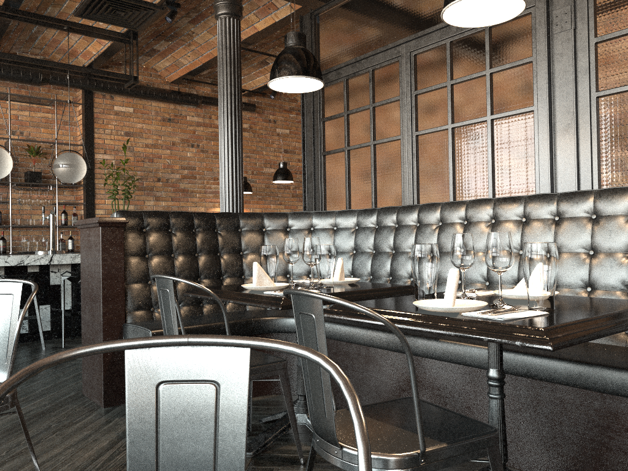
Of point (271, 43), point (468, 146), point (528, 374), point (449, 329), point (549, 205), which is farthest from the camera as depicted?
point (271, 43)

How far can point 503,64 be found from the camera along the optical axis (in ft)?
11.4

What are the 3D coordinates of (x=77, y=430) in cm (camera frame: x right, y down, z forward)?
(-126, 104, 290)

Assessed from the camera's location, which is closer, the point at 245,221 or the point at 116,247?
the point at 116,247

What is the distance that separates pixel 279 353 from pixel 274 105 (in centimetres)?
691

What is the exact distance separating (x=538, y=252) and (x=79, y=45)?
280 inches

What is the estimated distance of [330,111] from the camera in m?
4.80

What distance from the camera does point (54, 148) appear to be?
7.76m

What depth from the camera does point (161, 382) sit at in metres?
0.74

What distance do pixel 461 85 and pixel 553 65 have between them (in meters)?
0.65

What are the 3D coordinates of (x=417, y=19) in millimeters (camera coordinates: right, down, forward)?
(767, -1596, 4014)

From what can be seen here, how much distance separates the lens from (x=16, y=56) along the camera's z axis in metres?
5.62

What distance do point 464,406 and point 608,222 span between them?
1.08 meters

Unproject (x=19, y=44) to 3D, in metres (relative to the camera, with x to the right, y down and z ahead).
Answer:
(-3.88, -2.52, 7.16)

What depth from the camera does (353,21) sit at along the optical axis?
456cm

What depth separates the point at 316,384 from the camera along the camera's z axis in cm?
142

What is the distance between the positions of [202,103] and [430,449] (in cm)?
796

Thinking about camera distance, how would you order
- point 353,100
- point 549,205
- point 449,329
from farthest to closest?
point 353,100 > point 549,205 > point 449,329

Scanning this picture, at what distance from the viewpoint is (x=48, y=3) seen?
19.6ft

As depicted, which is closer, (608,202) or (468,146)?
(608,202)

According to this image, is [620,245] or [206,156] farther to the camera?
[206,156]

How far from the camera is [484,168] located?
141 inches

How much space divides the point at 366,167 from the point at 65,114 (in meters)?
5.41
